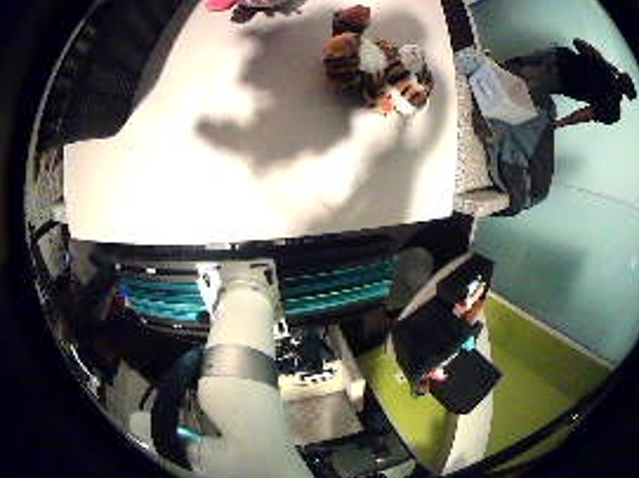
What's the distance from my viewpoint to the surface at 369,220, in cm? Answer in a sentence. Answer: The surface at 369,220 sits 25.9 centimetres from the camera.
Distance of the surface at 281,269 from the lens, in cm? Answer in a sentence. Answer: Seen from the camera, the surface at 281,269 lies at a depth of 30.8 centimetres.
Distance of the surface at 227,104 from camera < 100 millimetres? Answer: No.
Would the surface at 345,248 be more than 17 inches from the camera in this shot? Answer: No.
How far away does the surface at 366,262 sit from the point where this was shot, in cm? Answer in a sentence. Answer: The z-distance from the camera to the surface at 366,262 is 34.2 centimetres.
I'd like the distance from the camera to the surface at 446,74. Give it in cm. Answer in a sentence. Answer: The camera sees the surface at 446,74 at a depth of 17.9 centimetres.
